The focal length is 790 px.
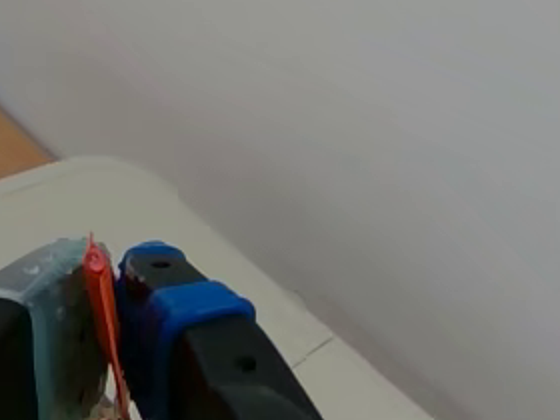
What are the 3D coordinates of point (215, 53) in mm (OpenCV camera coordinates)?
(-66, -156, 789)

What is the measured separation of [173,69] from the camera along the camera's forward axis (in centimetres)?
83.3

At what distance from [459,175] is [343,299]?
18.9 cm

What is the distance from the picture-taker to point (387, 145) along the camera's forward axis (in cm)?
70.0

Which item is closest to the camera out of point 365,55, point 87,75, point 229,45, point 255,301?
point 255,301

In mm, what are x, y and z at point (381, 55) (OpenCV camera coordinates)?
(82, -128, 674)

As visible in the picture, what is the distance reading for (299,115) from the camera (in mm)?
748

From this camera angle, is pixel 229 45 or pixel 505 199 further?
pixel 229 45

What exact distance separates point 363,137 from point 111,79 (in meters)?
0.34

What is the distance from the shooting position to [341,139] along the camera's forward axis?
0.73 meters

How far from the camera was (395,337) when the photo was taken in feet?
2.50

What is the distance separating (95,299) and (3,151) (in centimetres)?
95.2

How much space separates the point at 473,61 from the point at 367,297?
251 millimetres

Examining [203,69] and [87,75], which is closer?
[203,69]

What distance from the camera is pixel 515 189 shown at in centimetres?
63.9

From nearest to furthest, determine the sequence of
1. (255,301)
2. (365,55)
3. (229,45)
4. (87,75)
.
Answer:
(255,301)
(365,55)
(229,45)
(87,75)

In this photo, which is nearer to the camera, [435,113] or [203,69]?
[435,113]

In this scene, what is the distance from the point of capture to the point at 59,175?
0.65 meters

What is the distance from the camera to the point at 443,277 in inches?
27.78

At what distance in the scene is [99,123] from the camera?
93.9 centimetres

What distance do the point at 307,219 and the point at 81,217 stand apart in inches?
9.66

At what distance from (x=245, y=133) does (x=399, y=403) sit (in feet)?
1.09

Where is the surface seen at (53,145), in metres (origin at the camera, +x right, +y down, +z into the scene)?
(-0.300, -0.086, 1.015)
